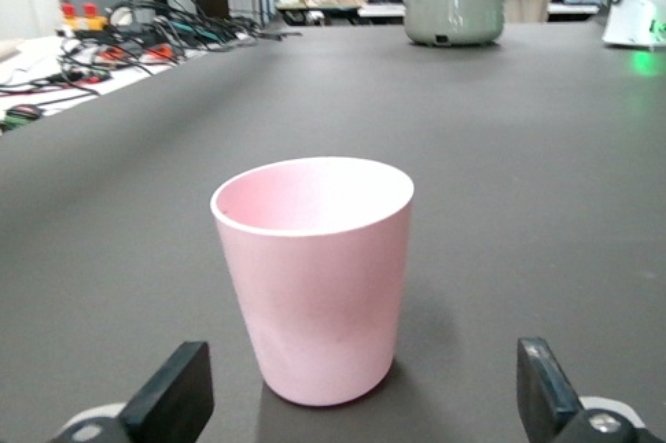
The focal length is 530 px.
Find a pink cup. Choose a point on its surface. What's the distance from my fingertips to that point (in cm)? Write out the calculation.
Where the fingertips would meet: at (368, 376), depth ≈ 16.4 cm
Pink cup: at (337, 294), depth ≈ 18.0 cm
Forward = object depth - fingertip depth = 18.0 - 16.4 = 1.6 cm
Right of the fingertips ≈ -1.1 cm
Down from the fingertips ≈ -2.2 cm
Total distance = sqrt(forward^2 + right^2 + down^2) = sqrt(1.6^2 + (-1.1)^2 + (-2.2)^2) = 2.9 cm
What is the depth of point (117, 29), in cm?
133.7
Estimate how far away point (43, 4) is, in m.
2.386
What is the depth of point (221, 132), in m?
0.587
